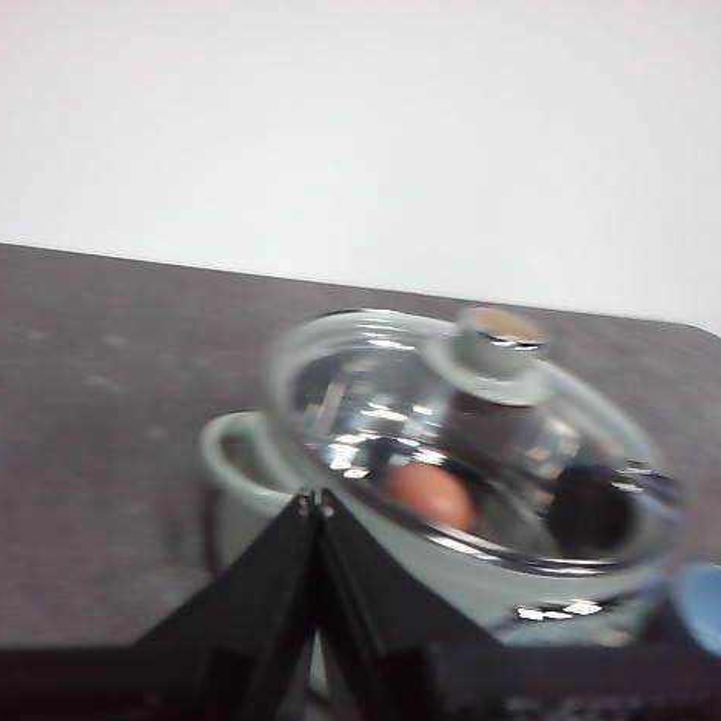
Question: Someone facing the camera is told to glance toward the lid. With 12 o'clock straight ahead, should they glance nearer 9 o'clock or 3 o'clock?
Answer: 9 o'clock

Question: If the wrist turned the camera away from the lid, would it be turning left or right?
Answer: left

